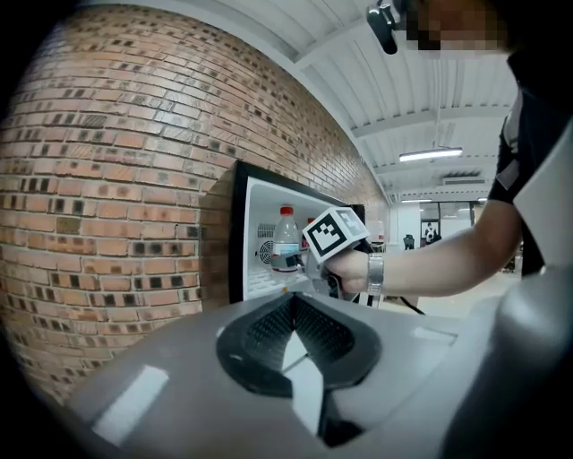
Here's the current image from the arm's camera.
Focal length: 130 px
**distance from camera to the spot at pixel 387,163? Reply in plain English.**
In this image, the depth of the spot at pixel 387,163 is roughly 280.1 cm.

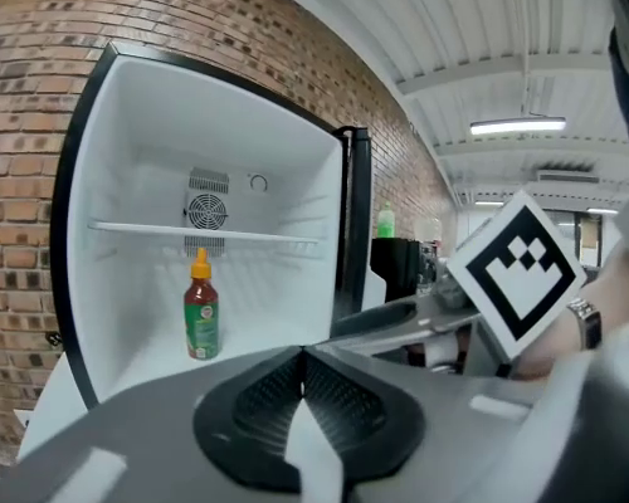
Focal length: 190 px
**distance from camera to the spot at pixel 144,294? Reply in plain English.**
In this image, the depth of the spot at pixel 144,294 is roughly 28.4 cm.

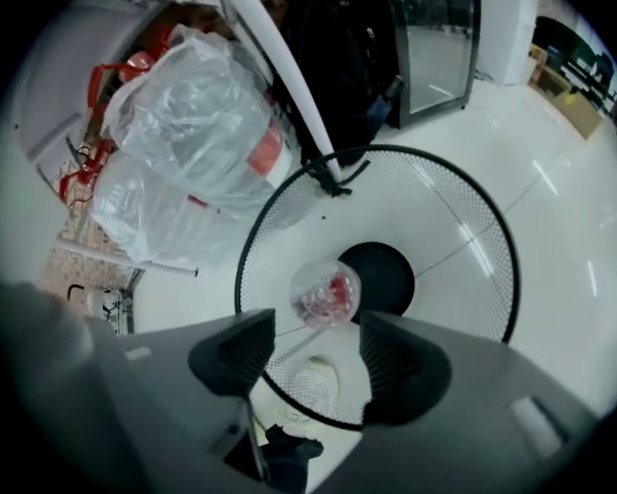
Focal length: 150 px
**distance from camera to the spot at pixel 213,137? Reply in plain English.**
In this image, the depth of the spot at pixel 213,137 is roughly 16.8 cm.

